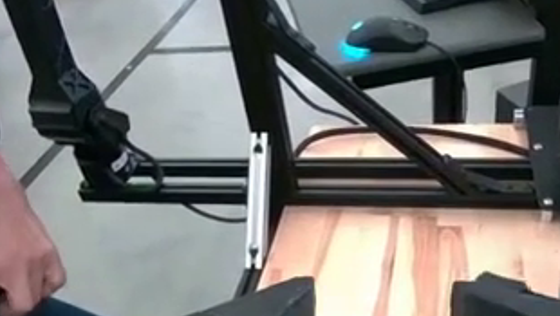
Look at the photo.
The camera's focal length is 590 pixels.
Give the depth of point (443, 134) relative to the camera. No need to be exact. Tell me briefly.
Answer:
The depth of point (443, 134) is 0.80 m.
depth of point (374, 172)
No need to be exact. Tell me briefly.
Answer:
Measured from the camera, point (374, 172) is 0.74 m away.
For my depth test, please say which of point (331, 208) and point (89, 251) is the farther object. Tell me briefly.
Answer:
Of point (331, 208) and point (89, 251), the one farther from the camera is point (89, 251).
closer one? point (513, 223) / point (450, 120)
Tell me briefly.
Answer:
From the camera's viewpoint, the closer of point (513, 223) and point (450, 120) is point (513, 223).
Measure point (374, 172) to point (513, 223), straight line. No need to be exact. Tell me briefly.
Answer:
Going straight from point (374, 172) to point (513, 223) covers 0.18 m.
Could you tell me how far apart point (89, 251) and point (450, 120) really are? No need to be exact. Tell me briefly.
Answer:
The direct distance between point (89, 251) and point (450, 120) works out to 1.37 m.
